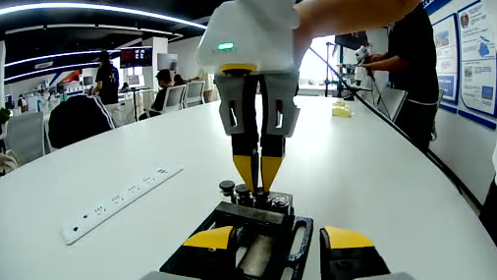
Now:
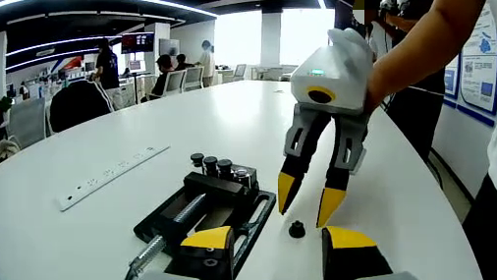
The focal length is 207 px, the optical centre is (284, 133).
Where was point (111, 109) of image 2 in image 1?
[111, 125]
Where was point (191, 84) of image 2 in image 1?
[192, 99]
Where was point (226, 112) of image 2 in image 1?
hidden
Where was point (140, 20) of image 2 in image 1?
[138, 34]
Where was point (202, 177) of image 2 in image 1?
[235, 207]
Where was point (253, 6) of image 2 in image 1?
hidden
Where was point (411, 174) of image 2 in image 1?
[433, 186]
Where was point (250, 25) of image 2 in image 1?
hidden
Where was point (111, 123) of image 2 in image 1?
[114, 140]
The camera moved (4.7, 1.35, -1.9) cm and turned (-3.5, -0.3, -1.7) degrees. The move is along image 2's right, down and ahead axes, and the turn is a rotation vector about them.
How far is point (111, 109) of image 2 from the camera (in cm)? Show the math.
In image 1: (111, 125)
Lens distortion: too large to triangulate
Estimated depth: about 122.3 cm
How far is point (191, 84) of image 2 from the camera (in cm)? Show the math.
In image 1: (192, 99)
Lens distortion: too large to triangulate
Estimated depth: about 321.0 cm
